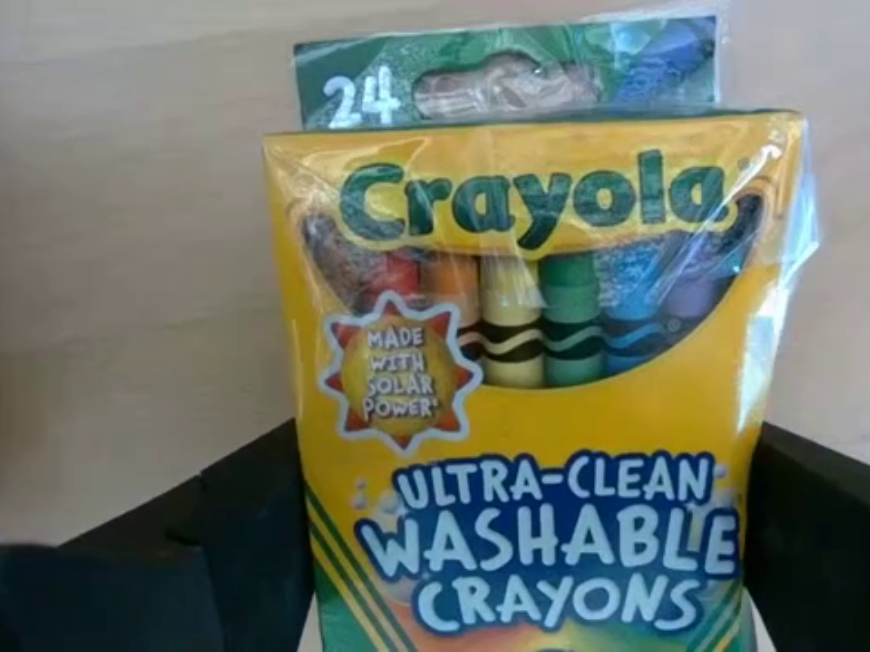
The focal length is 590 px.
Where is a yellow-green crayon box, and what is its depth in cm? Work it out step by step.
Pixel: (524, 506)
Edge pixels: (298, 401), (769, 379)
Span in the image = sqrt((769 - 298)^2 + (401 - 379)^2) = 472 px
True span ≈ 6.4 cm
Depth = focal length * true span / span in the image = 590 * 6.4 / 472 = 8.0 cm
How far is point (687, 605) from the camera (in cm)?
8.3
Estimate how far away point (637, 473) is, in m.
0.079
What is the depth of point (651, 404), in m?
0.078
